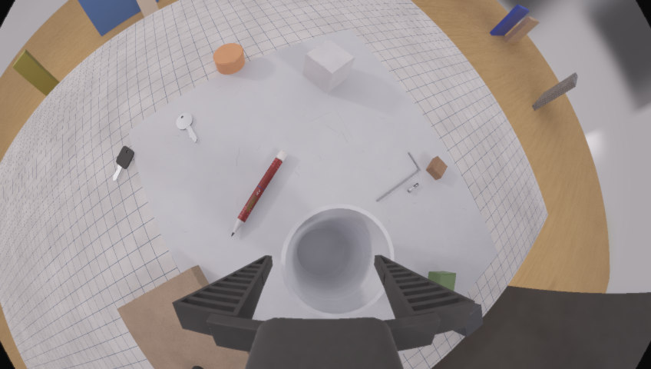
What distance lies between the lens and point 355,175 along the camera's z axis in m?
0.26

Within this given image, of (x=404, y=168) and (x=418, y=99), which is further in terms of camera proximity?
(x=418, y=99)

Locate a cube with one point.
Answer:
(443, 278)

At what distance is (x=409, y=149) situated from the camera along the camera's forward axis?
0.922 feet

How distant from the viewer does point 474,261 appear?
26.5 centimetres

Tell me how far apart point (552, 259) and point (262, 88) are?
2222mm

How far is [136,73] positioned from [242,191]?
280 mm

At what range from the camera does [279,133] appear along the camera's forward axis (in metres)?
0.25

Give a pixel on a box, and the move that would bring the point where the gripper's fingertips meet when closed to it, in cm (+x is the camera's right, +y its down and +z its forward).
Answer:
(166, 330), offset (-16.9, 10.6, 2.0)

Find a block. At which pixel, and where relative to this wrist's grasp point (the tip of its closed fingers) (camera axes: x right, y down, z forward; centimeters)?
(437, 167), offset (14.6, -7.2, 12.4)

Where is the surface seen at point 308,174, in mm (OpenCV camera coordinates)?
(-19, -11, 250)

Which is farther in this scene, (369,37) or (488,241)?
(369,37)

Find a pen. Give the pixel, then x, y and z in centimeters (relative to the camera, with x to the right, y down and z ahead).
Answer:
(259, 190), at (-6.9, 0.6, 22.7)

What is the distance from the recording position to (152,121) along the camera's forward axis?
228mm

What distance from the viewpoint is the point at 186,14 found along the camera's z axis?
274mm

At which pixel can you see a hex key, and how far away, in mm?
(403,181), 266 mm

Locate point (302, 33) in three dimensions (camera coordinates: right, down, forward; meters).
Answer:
(-0.036, -0.237, 0.297)

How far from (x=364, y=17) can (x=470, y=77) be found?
240mm

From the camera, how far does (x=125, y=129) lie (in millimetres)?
218

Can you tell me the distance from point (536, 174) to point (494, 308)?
1391 millimetres

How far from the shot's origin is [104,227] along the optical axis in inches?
7.39

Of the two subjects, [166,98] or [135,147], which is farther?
[166,98]
